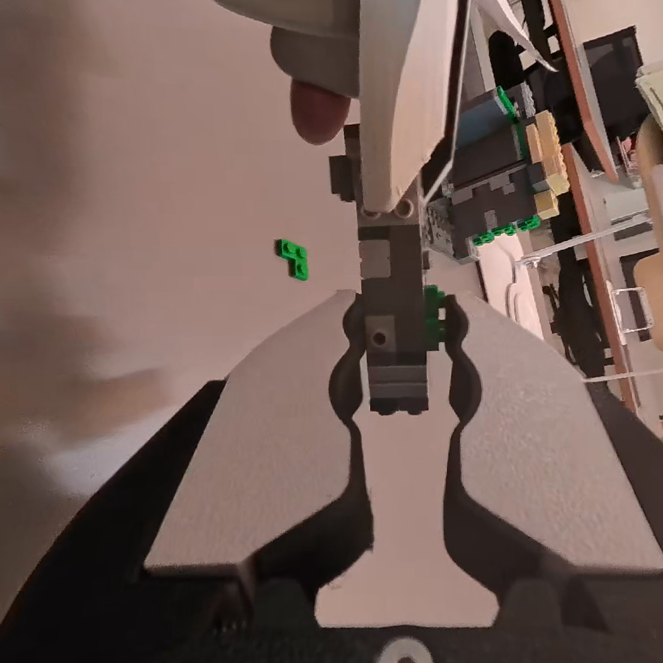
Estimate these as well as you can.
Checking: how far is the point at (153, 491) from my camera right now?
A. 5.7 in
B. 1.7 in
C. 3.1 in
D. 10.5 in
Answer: C
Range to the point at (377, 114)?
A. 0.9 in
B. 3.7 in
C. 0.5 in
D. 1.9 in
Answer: B
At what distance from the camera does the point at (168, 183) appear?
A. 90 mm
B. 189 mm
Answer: B
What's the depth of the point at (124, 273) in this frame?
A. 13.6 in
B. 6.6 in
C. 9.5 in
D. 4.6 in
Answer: B
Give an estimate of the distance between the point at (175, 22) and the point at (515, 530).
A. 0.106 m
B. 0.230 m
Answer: B
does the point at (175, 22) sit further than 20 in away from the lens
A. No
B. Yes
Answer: A
